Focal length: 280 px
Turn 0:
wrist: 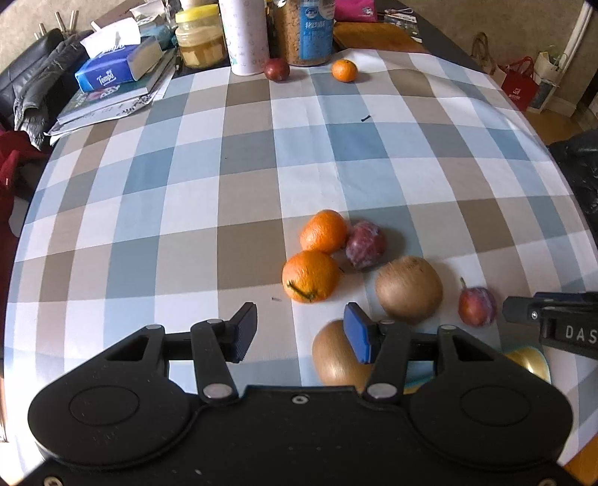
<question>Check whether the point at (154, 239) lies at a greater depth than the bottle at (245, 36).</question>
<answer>No.</answer>
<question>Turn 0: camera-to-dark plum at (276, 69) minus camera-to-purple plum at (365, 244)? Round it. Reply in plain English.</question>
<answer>The depth offset of the dark plum at (276, 69) relative to the purple plum at (365, 244) is 12cm.</answer>
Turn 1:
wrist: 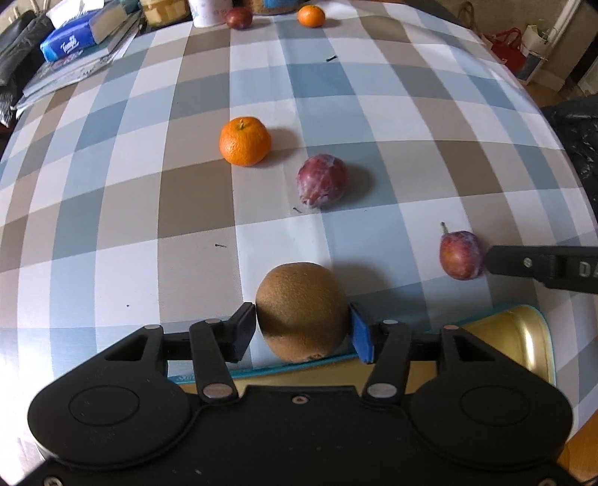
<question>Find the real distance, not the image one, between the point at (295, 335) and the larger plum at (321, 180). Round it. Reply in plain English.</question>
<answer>The distance from the point at (295, 335) to the larger plum at (321, 180) is 10cm.</answer>
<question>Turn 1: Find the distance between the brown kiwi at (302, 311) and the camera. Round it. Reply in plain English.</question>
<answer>Along the camera's viewing axis, the brown kiwi at (302, 311) is 13cm out.</answer>
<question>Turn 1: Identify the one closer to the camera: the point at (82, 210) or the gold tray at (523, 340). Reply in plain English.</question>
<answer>Looking at the point at (82, 210) and the gold tray at (523, 340), the camera sits closer to the gold tray at (523, 340).</answer>
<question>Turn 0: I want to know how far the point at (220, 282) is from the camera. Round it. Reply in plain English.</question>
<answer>The estimated depth of the point at (220, 282) from the camera is 24cm.</answer>
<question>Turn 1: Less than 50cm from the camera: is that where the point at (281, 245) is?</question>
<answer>Yes.</answer>
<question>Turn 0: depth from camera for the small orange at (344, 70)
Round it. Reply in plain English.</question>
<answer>The distance between the lens and the small orange at (344, 70) is 34cm.</answer>
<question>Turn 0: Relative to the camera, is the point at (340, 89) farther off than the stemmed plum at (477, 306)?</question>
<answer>Yes.</answer>
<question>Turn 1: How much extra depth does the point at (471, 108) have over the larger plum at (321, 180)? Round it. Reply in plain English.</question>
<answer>Relative to the camera, the point at (471, 108) is deeper than the larger plum at (321, 180) by 8cm.</answer>
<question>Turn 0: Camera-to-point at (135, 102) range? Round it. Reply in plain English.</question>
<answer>The distance between the lens and the point at (135, 102) is 37cm.</answer>
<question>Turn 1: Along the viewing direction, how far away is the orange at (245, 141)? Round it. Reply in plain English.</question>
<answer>In camera coordinates, the orange at (245, 141) has a depth of 19cm.</answer>
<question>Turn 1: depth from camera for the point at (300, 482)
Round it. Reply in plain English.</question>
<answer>The estimated depth of the point at (300, 482) from the camera is 4cm.</answer>
